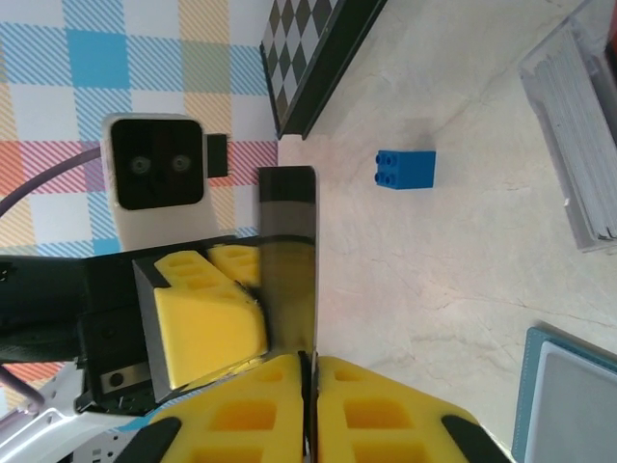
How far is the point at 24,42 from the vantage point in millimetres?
584

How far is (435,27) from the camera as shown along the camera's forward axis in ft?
1.03

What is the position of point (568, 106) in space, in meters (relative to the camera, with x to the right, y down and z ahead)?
(0.117, -0.056, 0.166)

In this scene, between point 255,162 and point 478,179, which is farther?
point 255,162

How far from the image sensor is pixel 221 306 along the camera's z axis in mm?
121

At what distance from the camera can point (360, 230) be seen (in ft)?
1.50

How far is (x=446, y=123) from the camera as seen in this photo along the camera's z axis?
310mm

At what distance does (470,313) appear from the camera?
0.999 ft

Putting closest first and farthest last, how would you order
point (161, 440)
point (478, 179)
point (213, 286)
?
point (161, 440) < point (213, 286) < point (478, 179)

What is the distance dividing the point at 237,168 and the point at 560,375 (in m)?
0.63

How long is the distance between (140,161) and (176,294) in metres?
0.08

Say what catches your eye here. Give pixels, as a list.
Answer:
- black credit card (287,222)

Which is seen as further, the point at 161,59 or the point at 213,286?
the point at 161,59

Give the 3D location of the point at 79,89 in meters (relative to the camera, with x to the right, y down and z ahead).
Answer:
(-0.373, -0.239, 0.624)

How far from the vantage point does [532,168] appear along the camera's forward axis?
9.60 inches

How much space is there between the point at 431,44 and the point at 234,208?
523mm

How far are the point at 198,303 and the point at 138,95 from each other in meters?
0.65

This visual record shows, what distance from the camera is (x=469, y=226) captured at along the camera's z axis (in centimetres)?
29.9
